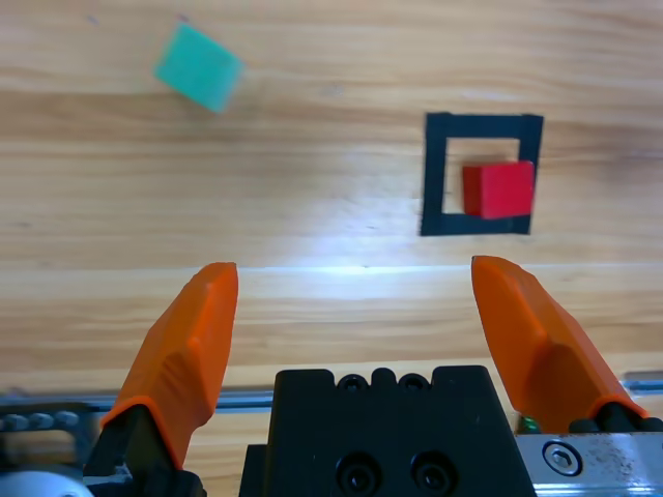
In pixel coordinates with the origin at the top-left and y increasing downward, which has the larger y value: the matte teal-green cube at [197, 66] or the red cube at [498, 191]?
the red cube
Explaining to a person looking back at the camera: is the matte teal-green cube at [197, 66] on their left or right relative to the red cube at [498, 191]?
right
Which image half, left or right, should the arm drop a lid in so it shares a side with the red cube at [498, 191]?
right
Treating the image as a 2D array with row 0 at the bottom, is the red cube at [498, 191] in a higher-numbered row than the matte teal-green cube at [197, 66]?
no
